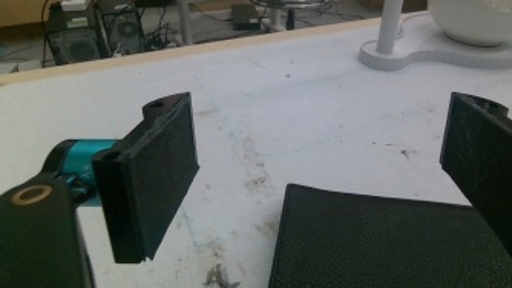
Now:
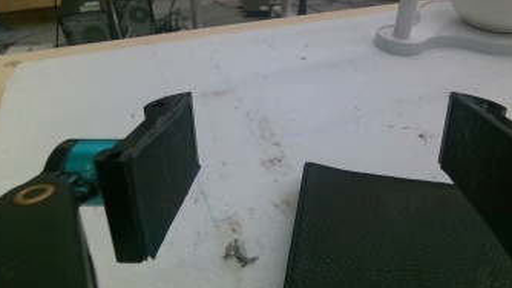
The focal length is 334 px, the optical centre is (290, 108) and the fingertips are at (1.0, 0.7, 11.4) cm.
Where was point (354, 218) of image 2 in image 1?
[335, 240]
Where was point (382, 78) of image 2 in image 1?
[365, 94]
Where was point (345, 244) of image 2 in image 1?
[326, 267]
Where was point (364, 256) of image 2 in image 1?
[344, 279]
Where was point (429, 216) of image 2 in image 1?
[410, 236]
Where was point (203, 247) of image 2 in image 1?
[184, 274]
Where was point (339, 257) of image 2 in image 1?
[320, 281]
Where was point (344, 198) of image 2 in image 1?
[325, 220]
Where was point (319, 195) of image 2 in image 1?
[301, 217]
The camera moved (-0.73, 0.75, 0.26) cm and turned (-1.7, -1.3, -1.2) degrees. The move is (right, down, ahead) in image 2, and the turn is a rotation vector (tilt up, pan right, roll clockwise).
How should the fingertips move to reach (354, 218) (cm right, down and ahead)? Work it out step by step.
Match in image 1: (335, 240)
Lens distortion: small, but there's too little parallax to triangulate reliably
Estimated depth ~ 18.0 cm
Right of the camera = (x - centre x) * depth / focal length = (354 - 290) * 18.0 / 334 = 3.4 cm
Down from the camera = (y - centre y) * depth / focal length = (218 - 108) * 18.0 / 334 = 5.9 cm
Offset = (right, down, depth) - fingertips = (3.4, 5.9, 18.0) - (1.0, 0.7, 11.4) = (2.4, 5.2, 6.6) cm
Would closing now pinch that exact spot? no
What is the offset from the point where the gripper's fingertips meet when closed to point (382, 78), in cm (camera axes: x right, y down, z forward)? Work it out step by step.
Match in image 1: (365, 94)
Lens distortion: small
With the camera's turn undone = (365, 94) rotated by (1.7, 1.3, 1.2) degrees = (374, 86)
Disparity in x = 374 - 382 = -8 px, too small to triangulate
Estimated depth ~ 33.7 cm
Right of the camera = (x - centre x) * depth / focal length = (382 - 290) * 33.7 / 334 = 9.3 cm
Down from the camera = (y - centre y) * depth / focal length = (78 - 108) * 33.7 / 334 = -3.0 cm
Offset = (right, down, depth) - fingertips = (9.3, -3.0, 33.7) - (1.0, 0.7, 11.4) = (8.3, -3.7, 22.3) cm
Would closing now pinch that exact spot? no
